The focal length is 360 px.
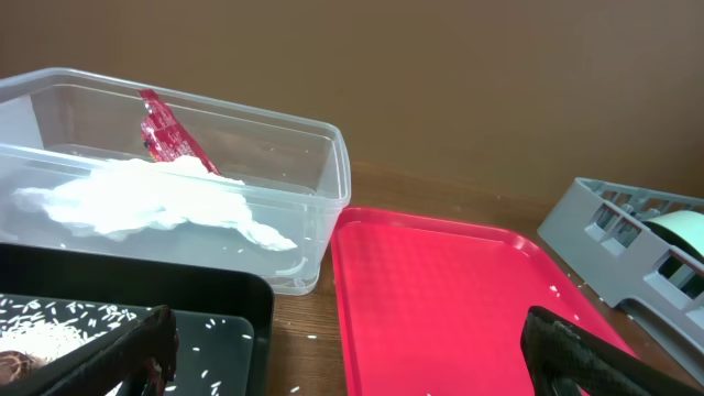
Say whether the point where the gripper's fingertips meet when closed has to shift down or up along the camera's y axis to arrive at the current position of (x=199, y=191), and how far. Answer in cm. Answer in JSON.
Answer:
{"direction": "up", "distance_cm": 3.9}

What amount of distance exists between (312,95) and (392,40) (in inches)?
5.80

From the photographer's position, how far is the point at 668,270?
15.77 inches

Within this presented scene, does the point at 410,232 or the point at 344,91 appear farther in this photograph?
the point at 344,91

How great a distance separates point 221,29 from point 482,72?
0.40 metres

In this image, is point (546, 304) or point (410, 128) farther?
point (410, 128)

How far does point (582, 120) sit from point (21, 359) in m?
0.77

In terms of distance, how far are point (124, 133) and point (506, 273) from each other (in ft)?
1.60

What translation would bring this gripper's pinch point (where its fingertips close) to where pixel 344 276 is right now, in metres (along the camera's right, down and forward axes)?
(-0.007, 0.045, 0.267)

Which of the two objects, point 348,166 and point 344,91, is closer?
point 348,166

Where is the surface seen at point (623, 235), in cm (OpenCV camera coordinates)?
(34.1, 4.6, 44.5)

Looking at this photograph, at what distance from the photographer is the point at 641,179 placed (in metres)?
0.69

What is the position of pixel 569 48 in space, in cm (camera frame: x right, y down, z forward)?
(34.1, -23.7, 55.7)

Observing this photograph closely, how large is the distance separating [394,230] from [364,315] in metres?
0.15

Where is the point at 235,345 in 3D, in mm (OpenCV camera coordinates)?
(-88, 110, 267)

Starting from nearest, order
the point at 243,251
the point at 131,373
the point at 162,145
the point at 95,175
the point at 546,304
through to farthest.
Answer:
the point at 131,373 < the point at 95,175 < the point at 243,251 < the point at 162,145 < the point at 546,304

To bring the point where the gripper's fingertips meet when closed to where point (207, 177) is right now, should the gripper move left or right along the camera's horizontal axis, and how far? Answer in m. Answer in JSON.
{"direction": "left", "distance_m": 0.104}

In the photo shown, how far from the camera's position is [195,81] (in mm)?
549

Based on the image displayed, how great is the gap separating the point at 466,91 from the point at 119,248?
524 millimetres

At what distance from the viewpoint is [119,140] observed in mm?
419

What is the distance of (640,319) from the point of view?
42.3 cm

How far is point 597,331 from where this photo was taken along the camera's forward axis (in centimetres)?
38.2

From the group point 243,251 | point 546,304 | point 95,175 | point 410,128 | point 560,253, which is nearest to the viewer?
point 95,175

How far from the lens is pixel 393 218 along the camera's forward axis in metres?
0.47

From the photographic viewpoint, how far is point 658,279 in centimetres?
40.1

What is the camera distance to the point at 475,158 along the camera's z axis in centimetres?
64.7

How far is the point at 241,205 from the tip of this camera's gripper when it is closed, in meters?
0.20
